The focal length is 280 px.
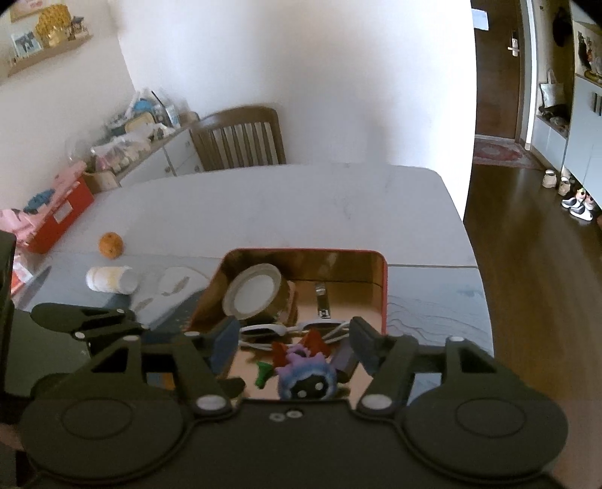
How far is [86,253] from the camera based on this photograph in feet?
1.771

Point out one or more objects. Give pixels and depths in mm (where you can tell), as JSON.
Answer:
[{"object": "small green toy", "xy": [263, 372], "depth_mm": 261}, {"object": "white cable", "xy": [286, 331]}, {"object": "wooden chair", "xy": [241, 139], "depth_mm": 1198}, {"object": "tape roll", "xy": [256, 293], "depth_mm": 302}, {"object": "red tin box", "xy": [384, 290], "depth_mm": 243}]

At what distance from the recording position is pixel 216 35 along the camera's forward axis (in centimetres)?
89.2

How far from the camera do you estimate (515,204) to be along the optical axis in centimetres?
142.6

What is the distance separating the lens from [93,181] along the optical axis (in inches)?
31.88

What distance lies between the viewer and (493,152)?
1.894 m

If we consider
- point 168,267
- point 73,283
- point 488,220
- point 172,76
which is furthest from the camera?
point 488,220

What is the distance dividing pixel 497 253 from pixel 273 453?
62.31 inches

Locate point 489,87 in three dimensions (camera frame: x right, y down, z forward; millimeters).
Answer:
(1808, -1571, 1759)

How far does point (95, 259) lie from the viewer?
50.9 centimetres

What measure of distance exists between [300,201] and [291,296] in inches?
8.89

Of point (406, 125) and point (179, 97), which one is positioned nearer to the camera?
point (406, 125)

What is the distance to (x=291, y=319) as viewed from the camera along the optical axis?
11.93 inches

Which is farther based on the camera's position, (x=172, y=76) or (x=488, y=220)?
(x=488, y=220)

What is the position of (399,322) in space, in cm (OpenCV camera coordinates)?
(11.3, 7.0, 28.0)

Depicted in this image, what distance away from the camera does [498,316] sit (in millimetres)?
967

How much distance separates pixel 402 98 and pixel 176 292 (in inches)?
42.45

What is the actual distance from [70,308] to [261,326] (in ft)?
0.572
